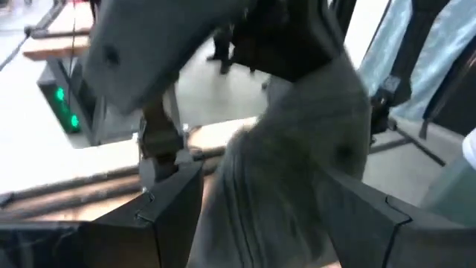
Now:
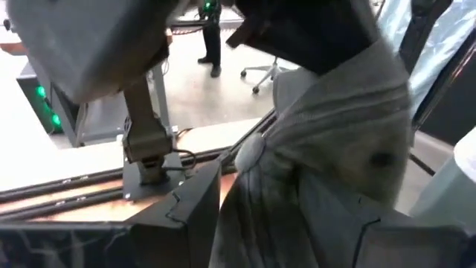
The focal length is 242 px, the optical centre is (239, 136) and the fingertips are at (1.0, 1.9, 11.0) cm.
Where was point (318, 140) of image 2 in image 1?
[292, 136]
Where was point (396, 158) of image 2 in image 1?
[355, 152]
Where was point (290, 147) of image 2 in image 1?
[268, 143]
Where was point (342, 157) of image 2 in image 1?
[312, 150]
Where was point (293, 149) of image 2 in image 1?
[271, 144]
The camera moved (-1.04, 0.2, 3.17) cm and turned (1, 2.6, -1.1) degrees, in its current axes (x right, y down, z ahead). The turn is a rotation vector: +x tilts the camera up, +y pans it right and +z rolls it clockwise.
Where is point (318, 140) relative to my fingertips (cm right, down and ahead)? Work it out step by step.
Same point in image 1: (292, 136)
Lens distortion: small
Corrected for the turn = (292, 136) rotated by (-1, -2.6, 1.1) degrees = (281, 141)
Disparity in x = 281 - 318 = -37 px
Pixels from centre = 281 - 239 = 42 px
Depth = (focal length * move right - pixels from centre * move ahead) / disparity = (242 * (-1.04) - 42 * 3.17) / (-37) = (-251.68 - 133.14) / (-37) = -384.82 / (-37) = 10.4 cm
Right of the camera = (x - centre x) * depth / focal length = (318 - 239) * 10.4 / 242 = 3.4 cm
Down from the camera = (y - centre y) * depth / focal length = (140 - 136) * 10.4 / 242 = 0.2 cm
Offset = (right, down, depth) - fingertips = (3.4, 0.2, 10.4) - (1.0, 1.9, 11.0) = (2.4, -1.7, -0.6) cm
Between the fingers? maybe
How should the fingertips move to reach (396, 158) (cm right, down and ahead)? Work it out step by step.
Same point in image 1: (355, 152)
Lens distortion: small
Corrected for the turn = (355, 152) rotated by (-1, -2.6, 1.1) degrees = (342, 158)
Disparity in x = 342 - 396 = -54 px
Pixels from centre = 342 - 239 = 103 px
Depth = (focal length * move right - pixels from centre * move ahead) / disparity = (242 * (-1.04) - 103 * 3.17) / (-54) = (-251.68 - 326.51) / (-54) = -578.19 / (-54) = 10.7 cm
Right of the camera = (x - centre x) * depth / focal length = (396 - 239) * 10.7 / 242 = 6.9 cm
Down from the camera = (y - centre y) * depth / focal length = (158 - 136) * 10.7 / 242 = 1.0 cm
Offset = (right, down, depth) - fingertips = (6.9, 1.0, 10.7) - (1.0, 1.9, 11.0) = (5.9, -0.9, -0.3) cm
Between the fingers? no
